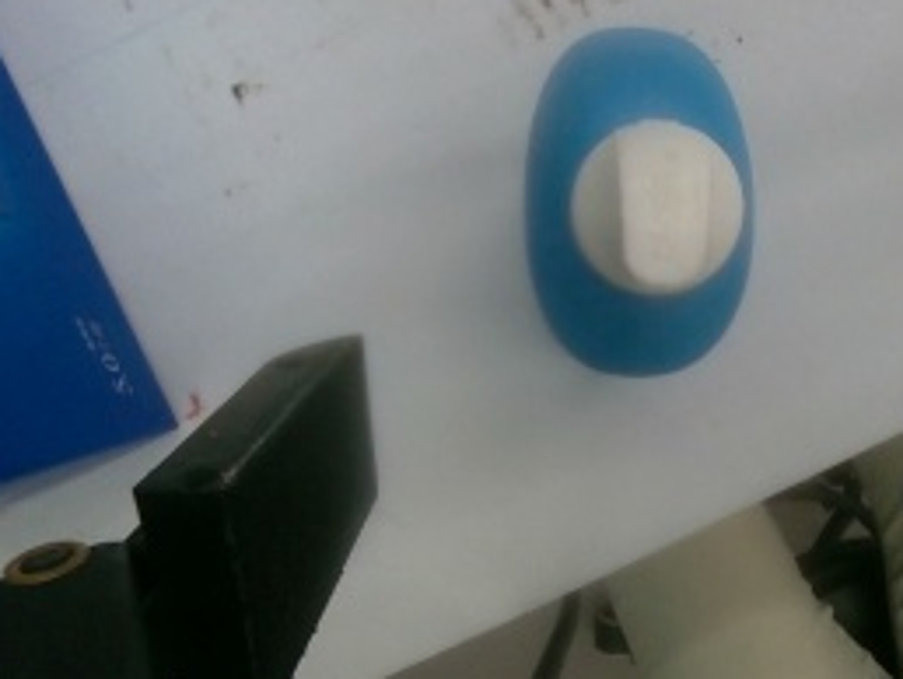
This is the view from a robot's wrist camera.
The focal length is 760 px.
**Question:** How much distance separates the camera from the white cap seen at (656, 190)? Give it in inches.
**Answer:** 5.4 in, roughly.

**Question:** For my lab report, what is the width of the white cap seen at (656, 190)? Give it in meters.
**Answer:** I'd say 0.032 m.

